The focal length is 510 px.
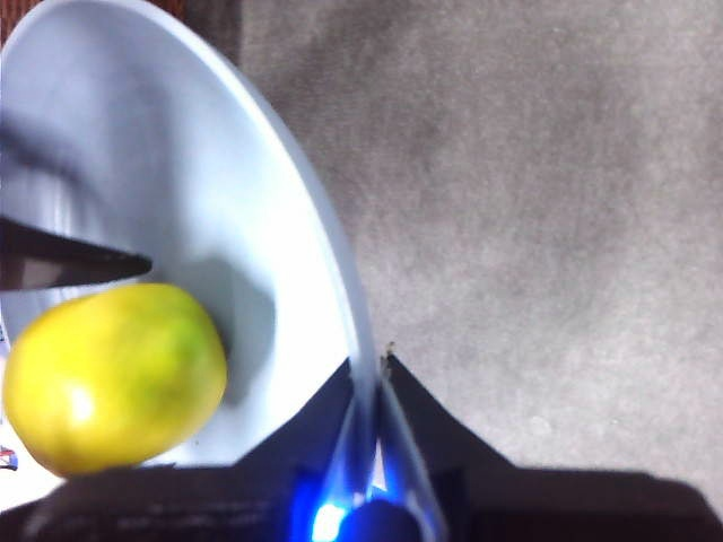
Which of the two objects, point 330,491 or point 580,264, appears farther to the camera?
point 580,264

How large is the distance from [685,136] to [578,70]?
0.154 ft

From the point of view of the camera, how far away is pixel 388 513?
0.082 metres

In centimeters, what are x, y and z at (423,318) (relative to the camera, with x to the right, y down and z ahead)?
(2.5, 2.4, 24.5)

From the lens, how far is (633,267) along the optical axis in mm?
198

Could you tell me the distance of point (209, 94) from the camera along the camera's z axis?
0.475 feet

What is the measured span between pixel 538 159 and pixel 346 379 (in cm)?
14.4

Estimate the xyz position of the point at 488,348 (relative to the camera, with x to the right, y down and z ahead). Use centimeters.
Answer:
(5.3, 3.6, 22.9)

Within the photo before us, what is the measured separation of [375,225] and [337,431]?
173 mm

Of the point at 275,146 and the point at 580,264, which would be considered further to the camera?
the point at 580,264

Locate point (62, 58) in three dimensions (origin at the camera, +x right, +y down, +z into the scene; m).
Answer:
(-0.100, -0.069, 0.166)

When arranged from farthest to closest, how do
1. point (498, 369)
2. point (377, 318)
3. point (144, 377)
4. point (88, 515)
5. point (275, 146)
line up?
point (377, 318), point (498, 369), point (144, 377), point (275, 146), point (88, 515)

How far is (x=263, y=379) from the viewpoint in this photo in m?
0.166

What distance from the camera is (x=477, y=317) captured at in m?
0.231

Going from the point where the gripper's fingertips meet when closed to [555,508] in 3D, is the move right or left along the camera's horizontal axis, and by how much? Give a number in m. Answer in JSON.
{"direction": "right", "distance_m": 0.018}

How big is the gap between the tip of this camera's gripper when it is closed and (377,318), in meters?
0.134

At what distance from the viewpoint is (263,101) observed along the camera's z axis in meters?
0.116

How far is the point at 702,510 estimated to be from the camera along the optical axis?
0.174 feet

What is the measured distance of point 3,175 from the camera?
0.198m

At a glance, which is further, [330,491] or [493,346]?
[493,346]

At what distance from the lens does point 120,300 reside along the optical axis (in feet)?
0.539

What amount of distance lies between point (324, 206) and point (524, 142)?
136mm

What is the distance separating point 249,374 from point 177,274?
1.85 inches

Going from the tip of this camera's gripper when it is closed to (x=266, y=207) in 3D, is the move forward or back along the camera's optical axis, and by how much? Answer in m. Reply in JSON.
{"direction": "forward", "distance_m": 0.025}

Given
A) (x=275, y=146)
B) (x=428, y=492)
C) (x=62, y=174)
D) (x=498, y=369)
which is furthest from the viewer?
(x=498, y=369)

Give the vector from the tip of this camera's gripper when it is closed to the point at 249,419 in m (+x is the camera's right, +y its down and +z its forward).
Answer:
(-0.042, 0.021, 0.050)

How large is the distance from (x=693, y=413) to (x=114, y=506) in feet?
0.669
